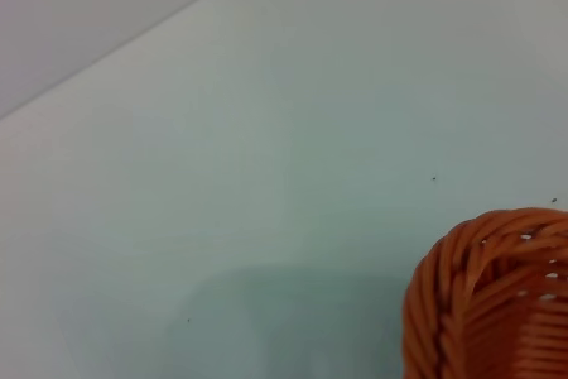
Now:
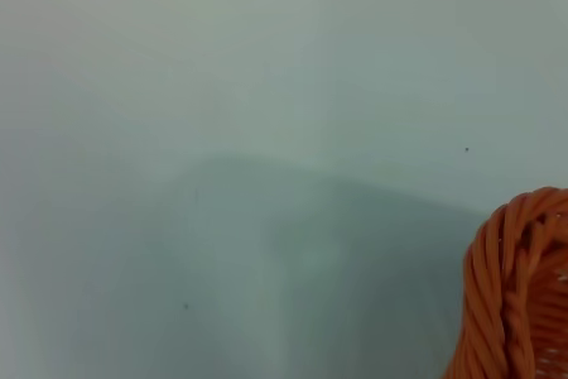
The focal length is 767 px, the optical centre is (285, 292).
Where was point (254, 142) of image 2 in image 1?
[237, 252]
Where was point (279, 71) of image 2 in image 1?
[240, 178]
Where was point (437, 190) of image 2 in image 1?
[427, 229]
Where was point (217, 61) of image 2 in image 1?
[180, 191]
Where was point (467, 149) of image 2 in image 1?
[444, 179]
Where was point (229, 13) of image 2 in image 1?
[177, 144]
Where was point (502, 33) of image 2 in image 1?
[440, 56]
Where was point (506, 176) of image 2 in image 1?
[492, 189]
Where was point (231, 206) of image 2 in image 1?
[235, 321]
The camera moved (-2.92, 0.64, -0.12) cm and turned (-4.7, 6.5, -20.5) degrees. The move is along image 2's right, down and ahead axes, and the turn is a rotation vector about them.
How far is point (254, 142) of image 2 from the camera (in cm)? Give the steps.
Same point in image 1: (237, 252)
Lens distortion: small
Corrected for the turn = (237, 252) rotated by (4.7, -6.5, 20.5) degrees = (179, 159)
Parallax in x = 179 - 254 = -75 px
Pixels from centre = 179 - 285 = -106 px
Depth = (focal length × move right - pixels from centre × move ahead) / parallax = (767 × (-2.92) - (-106) × (-0.12)) / (-75) = (-2239.64 - 12.72) / (-75) = -2252.36 / (-75) = 30.0 cm
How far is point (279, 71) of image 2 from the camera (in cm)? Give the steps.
Same point in image 1: (240, 178)
Lens distortion: small
Corrected for the turn = (240, 178) rotated by (4.7, -6.5, 20.5) degrees = (208, 88)
Parallax in x = 208 - 279 = -71 px
Pixels from centre = 208 - 285 = -77 px
Depth = (focal length × move right - pixels from centre × move ahead) / parallax = (767 × (-2.92) - (-77) × (-0.12)) / (-71) = (-2239.64 - 9.24) / (-71) = -2248.88 / (-71) = 31.7 cm
